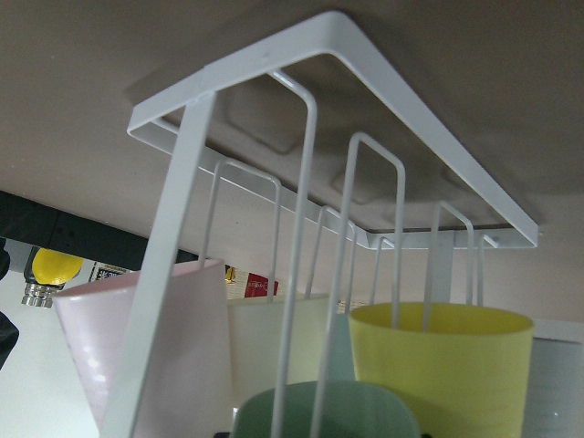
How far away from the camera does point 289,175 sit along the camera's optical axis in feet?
0.886

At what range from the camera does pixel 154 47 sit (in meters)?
0.163

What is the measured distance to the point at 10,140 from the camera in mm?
296

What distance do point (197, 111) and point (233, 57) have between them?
0.025 meters

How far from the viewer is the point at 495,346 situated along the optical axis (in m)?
0.152

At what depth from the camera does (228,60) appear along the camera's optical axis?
0.158m

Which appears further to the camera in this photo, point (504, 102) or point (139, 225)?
point (139, 225)

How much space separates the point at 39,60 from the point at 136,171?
130 millimetres

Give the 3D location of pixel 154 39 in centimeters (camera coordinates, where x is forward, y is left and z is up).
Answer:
(15.8, 5.1, 6.8)

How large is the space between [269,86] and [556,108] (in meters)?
0.109

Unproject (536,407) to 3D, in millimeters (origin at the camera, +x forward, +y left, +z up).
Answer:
(195, -112, -86)

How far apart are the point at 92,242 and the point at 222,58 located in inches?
17.66

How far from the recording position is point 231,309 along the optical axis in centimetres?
21.6

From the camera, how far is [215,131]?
8.91 inches

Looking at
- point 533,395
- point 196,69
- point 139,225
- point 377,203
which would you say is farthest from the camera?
point 139,225

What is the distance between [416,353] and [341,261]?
0.044m

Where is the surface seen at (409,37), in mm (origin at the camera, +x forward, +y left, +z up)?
(135, -37, 58)

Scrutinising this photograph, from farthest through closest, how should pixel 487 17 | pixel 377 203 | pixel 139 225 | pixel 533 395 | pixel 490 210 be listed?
pixel 139 225 → pixel 377 203 → pixel 490 210 → pixel 533 395 → pixel 487 17

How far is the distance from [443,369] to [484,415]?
0.070 ft

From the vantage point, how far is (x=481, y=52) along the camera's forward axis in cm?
13.5

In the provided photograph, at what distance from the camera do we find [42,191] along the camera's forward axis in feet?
1.387

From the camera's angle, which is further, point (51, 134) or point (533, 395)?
point (51, 134)

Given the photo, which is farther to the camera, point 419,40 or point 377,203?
point 377,203
